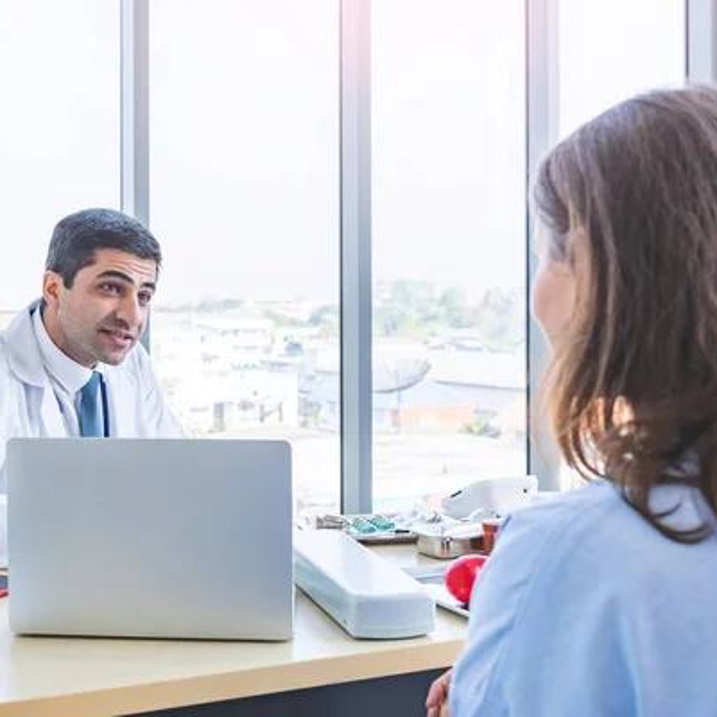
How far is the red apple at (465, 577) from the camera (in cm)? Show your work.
Opposite edges: (483, 555), (463, 606)
Actual span ≈ 8.1 cm
Span in pixels = √((483 − 463)² + (606 − 555)²) = 55 px
Focal length ≈ 1010 px
Distance = focal length × actual span / span in pixels = 1010 × 8.1 / 55 = 148.7 cm
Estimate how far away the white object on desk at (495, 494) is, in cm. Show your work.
Opposite edges: (441, 507), (537, 490)
Actual span ≈ 17.7 cm
Span in pixels = √((537 − 441)² + (507 − 490)²) = 97 px
Distance = focal length × actual span / span in pixels = 1010 × 17.7 / 97 = 184.3 cm
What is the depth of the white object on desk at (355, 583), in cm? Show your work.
Opposite edges: (292, 538), (434, 628)
Actual span ≈ 22.1 cm
Span in pixels = √((434 − 292)² + (628 − 538)²) = 168 px
Distance = focal length × actual span / span in pixels = 1010 × 22.1 / 168 = 132.9 cm
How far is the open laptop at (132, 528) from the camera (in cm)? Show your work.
Opposite edges: (6, 539), (291, 539)
Actual span ≈ 35.9 cm
Span in pixels = 291 − 6 = 285 px
Distance = focal length × actual span / span in pixels = 1010 × 35.9 / 285 = 127.2 cm
